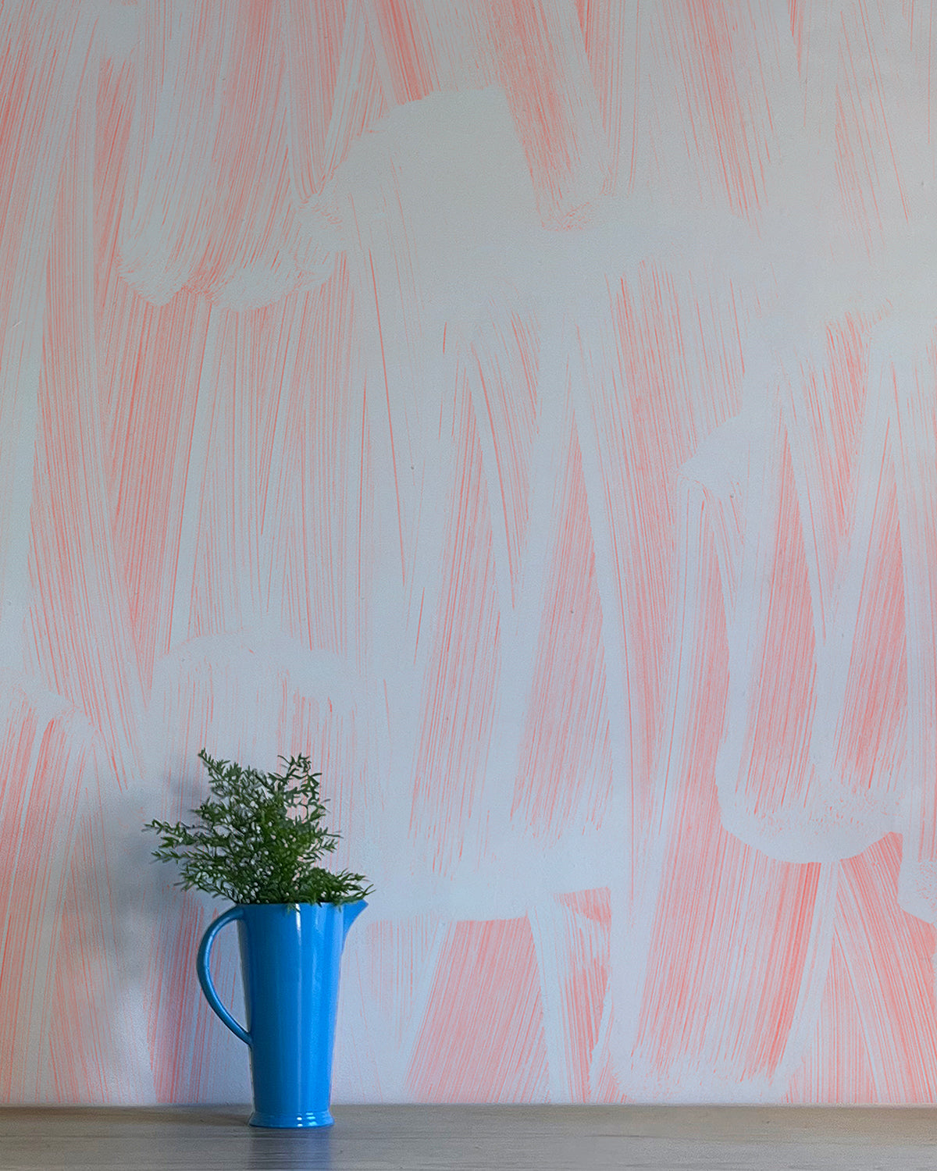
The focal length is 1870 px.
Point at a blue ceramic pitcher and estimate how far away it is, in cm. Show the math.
Location: (287, 1002)
Opposite edges: (283, 904), (290, 1124)
Size in the image = sqrt((290 - 283)**2 + (1124 - 904)**2) = 220 px
True size ~ 21.9 cm
Distance = focal length * true size / size in the image = 1870 * 21.9 / 220 = 186.2 cm
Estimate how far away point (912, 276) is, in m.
2.161
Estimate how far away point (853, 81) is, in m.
2.188
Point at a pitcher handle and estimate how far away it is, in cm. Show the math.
Location: (208, 976)
Opposite edges: (215, 920), (234, 1035)
Size in the image = sqrt((234 - 215)**2 + (1035 - 920)**2) = 117 px
True size ~ 11.8 cm
Distance = focal length * true size / size in the image = 1870 * 11.8 / 117 = 188.6 cm
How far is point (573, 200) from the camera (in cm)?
216.4
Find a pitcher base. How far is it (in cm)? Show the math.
Location: (292, 1119)
Opposite edges: (247, 1119), (334, 1119)
Size in the image = 334 - 247 = 87 px
True size ~ 8.6 cm
Distance = focal length * true size / size in the image = 1870 * 8.6 / 87 = 184.9 cm
